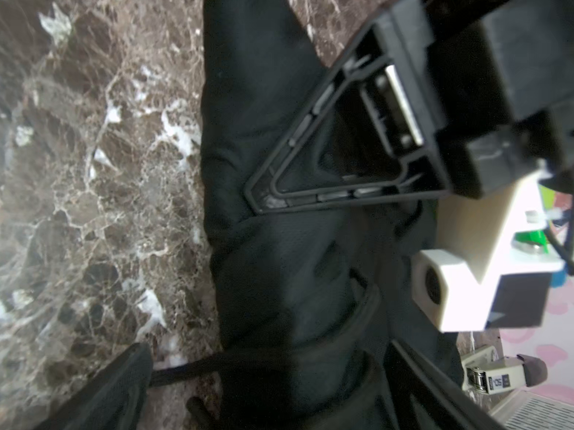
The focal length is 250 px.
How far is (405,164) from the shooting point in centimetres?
10.7

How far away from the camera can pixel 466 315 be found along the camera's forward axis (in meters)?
0.132

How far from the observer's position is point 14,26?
0.331 feet

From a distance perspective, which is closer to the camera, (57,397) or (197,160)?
(57,397)

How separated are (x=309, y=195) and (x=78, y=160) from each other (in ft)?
0.365

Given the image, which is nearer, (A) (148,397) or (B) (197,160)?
(A) (148,397)

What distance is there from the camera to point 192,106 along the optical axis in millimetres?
152

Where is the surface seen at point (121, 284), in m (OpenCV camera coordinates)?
(-0.082, 0.032, 0.114)

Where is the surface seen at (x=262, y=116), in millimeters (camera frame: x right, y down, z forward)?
(-12, -42, 112)

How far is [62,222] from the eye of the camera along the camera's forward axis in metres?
0.103

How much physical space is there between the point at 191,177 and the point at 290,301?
0.091m

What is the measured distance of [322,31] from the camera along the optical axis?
25.5 centimetres

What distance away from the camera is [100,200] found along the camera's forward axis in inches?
4.47

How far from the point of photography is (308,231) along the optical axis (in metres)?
0.112

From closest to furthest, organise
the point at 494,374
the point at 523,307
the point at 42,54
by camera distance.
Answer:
the point at 42,54
the point at 523,307
the point at 494,374

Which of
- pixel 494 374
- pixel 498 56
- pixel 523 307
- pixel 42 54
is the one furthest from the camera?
pixel 494 374

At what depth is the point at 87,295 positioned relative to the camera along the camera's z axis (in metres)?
0.105

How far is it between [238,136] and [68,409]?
0.335 ft

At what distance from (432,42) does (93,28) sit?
0.160 meters

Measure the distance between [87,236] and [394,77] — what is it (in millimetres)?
145

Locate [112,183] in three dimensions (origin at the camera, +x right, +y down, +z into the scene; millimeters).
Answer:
(-89, -15, 118)

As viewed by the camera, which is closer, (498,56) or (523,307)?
(498,56)

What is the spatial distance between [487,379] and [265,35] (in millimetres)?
408
